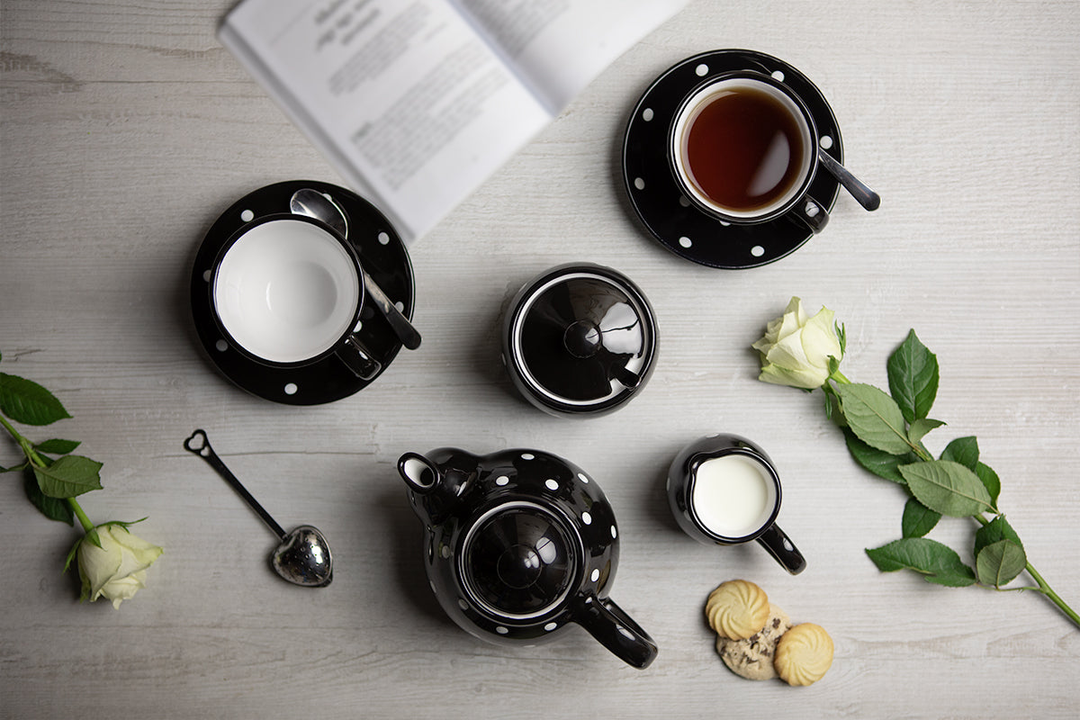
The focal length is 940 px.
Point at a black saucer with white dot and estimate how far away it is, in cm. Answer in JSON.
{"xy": [665, 190], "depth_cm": 66.0}
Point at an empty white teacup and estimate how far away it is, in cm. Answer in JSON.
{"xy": [292, 293], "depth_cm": 63.1}
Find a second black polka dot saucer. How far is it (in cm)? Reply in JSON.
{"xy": [371, 328], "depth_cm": 64.7}
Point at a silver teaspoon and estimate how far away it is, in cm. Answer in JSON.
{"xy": [340, 227], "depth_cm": 64.5}
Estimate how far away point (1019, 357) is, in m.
0.70
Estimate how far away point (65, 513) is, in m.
0.66
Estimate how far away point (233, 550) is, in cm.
67.0
